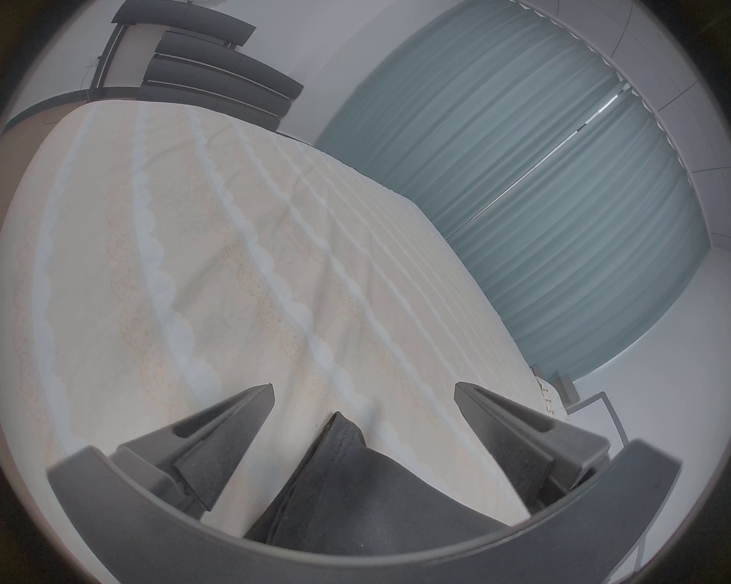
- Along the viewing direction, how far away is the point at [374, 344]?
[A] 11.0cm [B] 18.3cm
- [B]
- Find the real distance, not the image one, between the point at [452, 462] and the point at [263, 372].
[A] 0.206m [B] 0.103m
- [A]
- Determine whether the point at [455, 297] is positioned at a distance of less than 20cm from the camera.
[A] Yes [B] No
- [B]
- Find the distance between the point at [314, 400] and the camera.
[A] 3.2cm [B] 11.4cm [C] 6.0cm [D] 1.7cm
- [B]
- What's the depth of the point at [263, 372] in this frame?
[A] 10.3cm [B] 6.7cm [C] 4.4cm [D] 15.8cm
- [A]
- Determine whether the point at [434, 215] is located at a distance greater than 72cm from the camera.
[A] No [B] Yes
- [B]
